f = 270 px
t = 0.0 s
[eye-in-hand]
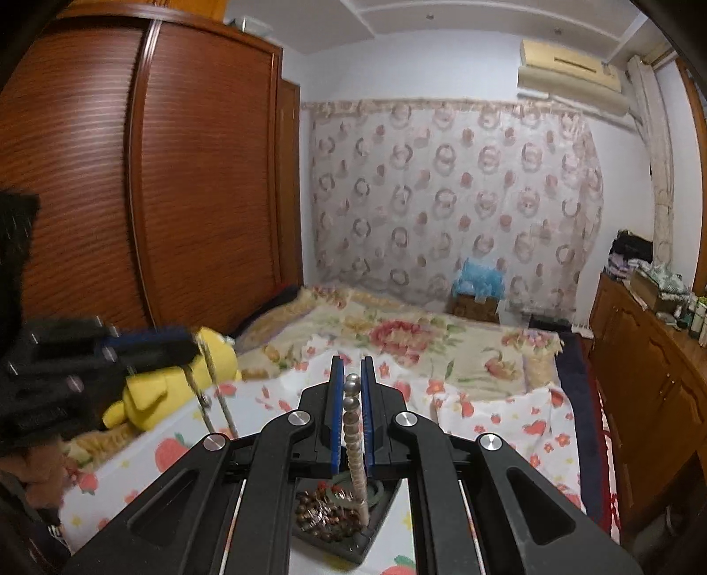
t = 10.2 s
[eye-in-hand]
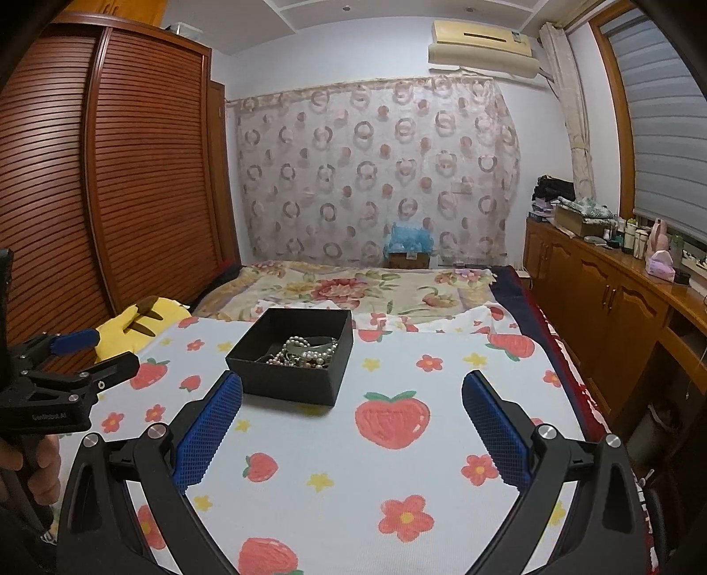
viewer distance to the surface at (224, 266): 140 centimeters
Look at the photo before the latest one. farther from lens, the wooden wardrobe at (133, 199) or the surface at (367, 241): The surface at (367, 241)
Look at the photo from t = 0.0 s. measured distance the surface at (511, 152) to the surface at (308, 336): 175 centimeters
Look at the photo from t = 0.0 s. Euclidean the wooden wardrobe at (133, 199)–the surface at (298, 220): 168 centimeters
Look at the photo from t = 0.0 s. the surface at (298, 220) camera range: 224 centimeters
